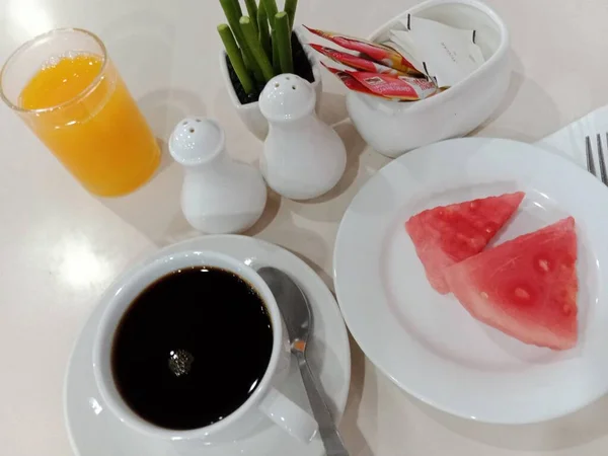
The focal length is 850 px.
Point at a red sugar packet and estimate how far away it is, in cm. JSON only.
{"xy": [370, 51], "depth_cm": 49.3}
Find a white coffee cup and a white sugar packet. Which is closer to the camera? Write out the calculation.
White coffee cup: pixel (253, 402), depth ~ 40.5 cm
White sugar packet: pixel (438, 49), depth ~ 49.6 cm
Depths: 40.5 < 49.6
Closer: white coffee cup
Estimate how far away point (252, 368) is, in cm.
42.3
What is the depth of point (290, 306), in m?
0.460
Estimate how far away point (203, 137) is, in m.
0.462
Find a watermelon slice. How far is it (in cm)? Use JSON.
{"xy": [525, 286], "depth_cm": 45.7}
